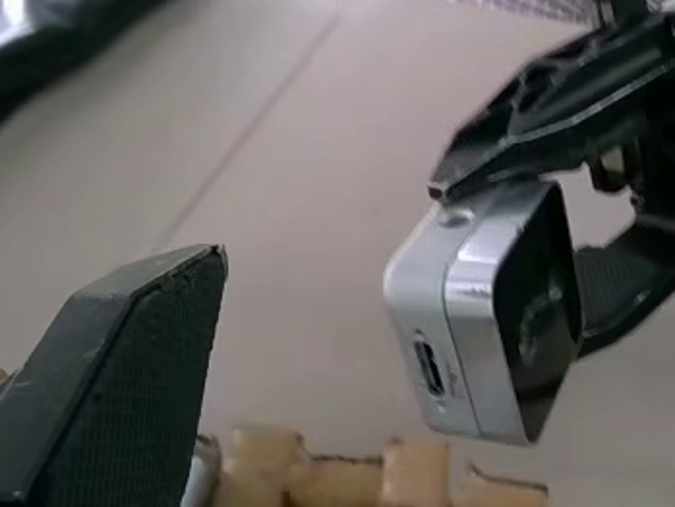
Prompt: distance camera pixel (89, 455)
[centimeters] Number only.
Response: 6.7

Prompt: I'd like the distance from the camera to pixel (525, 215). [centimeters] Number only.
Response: 14.0

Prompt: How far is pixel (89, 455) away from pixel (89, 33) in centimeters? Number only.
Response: 43.2

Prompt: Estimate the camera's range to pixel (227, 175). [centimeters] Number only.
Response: 39.4

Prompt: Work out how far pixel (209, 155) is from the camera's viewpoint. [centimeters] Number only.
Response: 40.8

